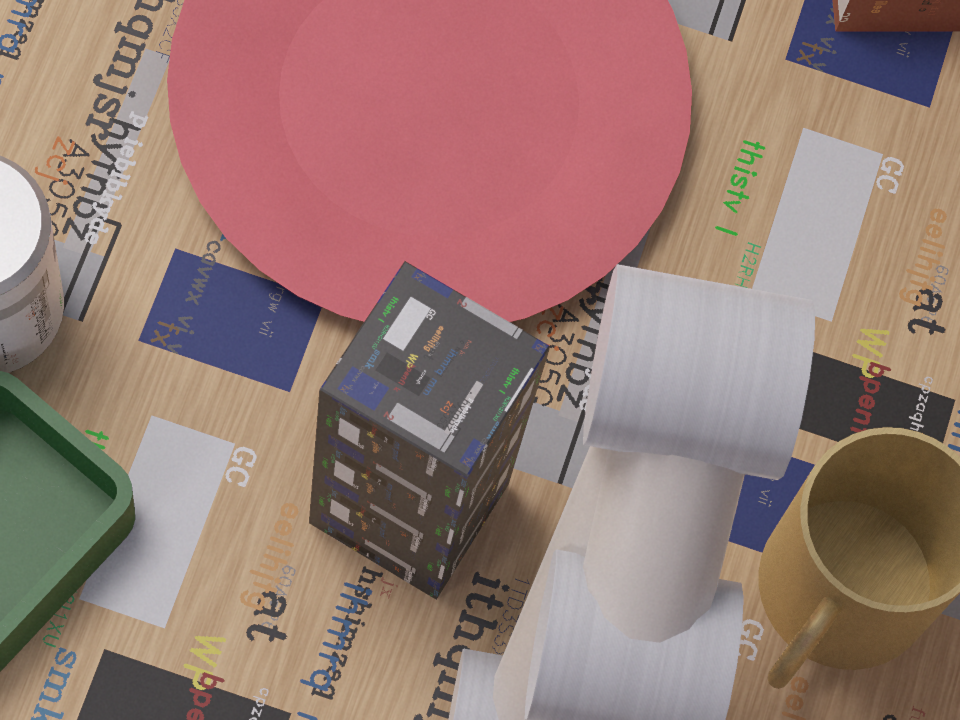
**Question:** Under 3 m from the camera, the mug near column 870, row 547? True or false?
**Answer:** true

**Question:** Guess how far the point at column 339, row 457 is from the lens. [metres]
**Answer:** 1.24 m

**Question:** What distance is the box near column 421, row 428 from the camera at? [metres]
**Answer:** 1.17 m

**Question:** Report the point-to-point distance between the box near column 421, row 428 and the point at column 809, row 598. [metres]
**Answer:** 0.23 m

